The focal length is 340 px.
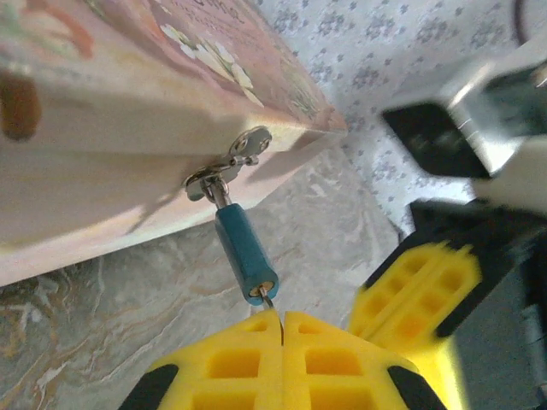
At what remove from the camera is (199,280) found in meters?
0.195

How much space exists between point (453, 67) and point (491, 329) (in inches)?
3.67

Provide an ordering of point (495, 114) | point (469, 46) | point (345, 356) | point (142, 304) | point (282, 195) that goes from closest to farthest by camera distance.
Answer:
point (345, 356)
point (495, 114)
point (142, 304)
point (282, 195)
point (469, 46)

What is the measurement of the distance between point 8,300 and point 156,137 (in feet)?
0.312

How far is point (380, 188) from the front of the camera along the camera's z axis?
694mm

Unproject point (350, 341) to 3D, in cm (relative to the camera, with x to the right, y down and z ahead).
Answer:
(1.6, 3.0, 7.3)

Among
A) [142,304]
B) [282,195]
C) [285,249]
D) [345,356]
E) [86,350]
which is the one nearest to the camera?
[345,356]

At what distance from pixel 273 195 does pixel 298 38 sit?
44.5 cm

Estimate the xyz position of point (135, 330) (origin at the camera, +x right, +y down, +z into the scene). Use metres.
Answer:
(-0.064, 0.056, 0.150)

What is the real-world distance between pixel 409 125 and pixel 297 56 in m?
0.572

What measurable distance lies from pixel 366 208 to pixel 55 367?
19.56 inches

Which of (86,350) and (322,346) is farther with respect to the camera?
(86,350)

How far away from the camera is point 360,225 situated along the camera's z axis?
0.487 meters

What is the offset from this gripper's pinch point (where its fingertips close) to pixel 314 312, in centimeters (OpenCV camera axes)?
(2.9, 5.3, 18.3)

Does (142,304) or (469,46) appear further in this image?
(469,46)

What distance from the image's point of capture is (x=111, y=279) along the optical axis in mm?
152

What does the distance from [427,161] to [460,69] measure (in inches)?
1.66

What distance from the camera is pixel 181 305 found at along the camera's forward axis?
17.6 centimetres

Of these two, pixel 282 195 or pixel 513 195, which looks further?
pixel 282 195

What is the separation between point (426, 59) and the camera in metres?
0.585

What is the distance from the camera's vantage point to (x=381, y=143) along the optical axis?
66.2cm

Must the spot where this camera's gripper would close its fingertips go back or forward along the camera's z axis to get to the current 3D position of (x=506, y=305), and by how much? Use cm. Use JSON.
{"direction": "forward", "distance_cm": 1.9}

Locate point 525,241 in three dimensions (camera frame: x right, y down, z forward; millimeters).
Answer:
(87, 13, 117)

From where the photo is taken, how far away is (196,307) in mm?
183

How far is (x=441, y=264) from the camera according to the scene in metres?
0.131

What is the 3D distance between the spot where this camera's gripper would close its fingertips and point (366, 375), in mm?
36

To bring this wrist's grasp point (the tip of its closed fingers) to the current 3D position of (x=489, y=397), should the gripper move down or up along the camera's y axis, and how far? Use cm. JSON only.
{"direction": "down", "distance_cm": 3.0}
